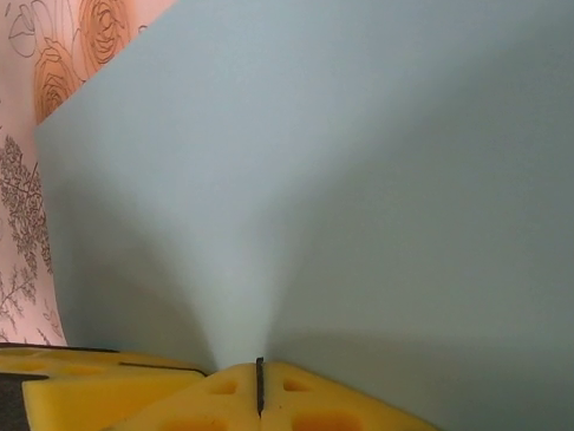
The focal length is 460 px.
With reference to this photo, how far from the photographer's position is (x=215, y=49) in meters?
0.09

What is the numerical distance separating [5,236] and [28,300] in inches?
1.34

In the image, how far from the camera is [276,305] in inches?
3.53

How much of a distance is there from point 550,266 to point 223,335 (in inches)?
2.72

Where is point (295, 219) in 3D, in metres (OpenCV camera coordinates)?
(0.001, 0.001, 0.082)

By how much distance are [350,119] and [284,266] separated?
30mm

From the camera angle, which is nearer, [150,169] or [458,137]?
[458,137]

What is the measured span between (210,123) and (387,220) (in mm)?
43

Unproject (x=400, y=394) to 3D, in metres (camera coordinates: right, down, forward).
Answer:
(0.018, 0.028, 0.074)

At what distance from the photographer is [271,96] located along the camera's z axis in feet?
0.26

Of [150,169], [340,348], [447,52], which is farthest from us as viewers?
[150,169]

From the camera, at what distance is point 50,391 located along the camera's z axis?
0.08 metres

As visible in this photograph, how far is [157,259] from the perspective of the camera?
0.384 feet

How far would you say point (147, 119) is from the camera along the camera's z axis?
108 millimetres

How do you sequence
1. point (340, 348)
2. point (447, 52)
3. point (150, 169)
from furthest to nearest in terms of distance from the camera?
1. point (150, 169)
2. point (340, 348)
3. point (447, 52)

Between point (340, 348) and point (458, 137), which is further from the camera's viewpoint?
point (340, 348)

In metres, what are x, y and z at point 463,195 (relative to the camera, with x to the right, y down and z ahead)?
(0.023, -0.003, 0.061)

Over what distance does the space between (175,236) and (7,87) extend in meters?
0.12

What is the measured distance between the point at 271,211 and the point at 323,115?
0.84 inches

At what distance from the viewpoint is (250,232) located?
9.0cm

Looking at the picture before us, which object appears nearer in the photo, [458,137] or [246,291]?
[458,137]

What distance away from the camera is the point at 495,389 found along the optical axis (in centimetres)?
6.3

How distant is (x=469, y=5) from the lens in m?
0.06
